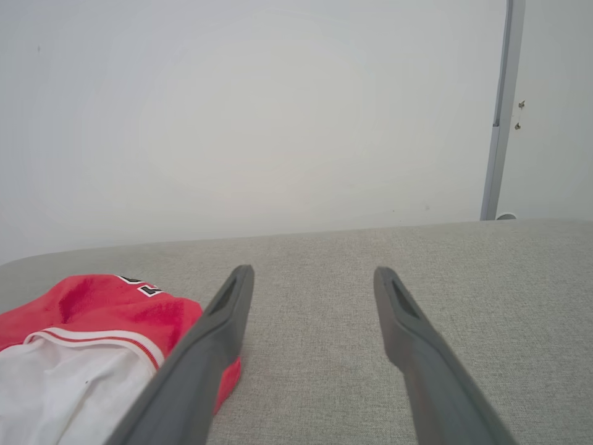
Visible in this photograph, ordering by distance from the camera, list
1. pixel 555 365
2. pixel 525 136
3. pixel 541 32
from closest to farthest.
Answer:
1. pixel 555 365
2. pixel 541 32
3. pixel 525 136

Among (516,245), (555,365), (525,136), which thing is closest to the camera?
(555,365)

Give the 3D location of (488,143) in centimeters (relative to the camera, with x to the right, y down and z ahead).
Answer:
(33.4, -13.8, 51.6)

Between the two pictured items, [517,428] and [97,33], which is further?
[97,33]

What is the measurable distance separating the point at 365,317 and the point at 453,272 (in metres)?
0.116

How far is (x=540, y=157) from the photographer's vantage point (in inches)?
22.28

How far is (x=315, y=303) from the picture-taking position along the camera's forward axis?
30.6 cm

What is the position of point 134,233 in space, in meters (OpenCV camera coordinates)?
(-0.361, 0.024, 0.699)

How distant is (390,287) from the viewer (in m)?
0.094

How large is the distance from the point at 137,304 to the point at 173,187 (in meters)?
0.424

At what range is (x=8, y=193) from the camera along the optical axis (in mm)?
701

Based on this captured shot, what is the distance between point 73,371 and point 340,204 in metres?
0.482

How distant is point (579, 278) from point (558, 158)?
1.316 feet

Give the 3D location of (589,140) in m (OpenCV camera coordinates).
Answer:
(0.552, -0.154, 0.538)

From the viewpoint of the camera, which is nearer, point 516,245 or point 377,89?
point 516,245

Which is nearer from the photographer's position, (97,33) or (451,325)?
(451,325)

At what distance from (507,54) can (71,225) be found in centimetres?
93.7

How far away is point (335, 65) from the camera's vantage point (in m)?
0.493

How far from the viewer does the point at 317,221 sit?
2.054 feet

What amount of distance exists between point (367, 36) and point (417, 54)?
84 mm

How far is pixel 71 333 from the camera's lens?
225 millimetres

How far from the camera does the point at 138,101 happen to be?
559 mm

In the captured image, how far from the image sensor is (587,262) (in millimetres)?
305
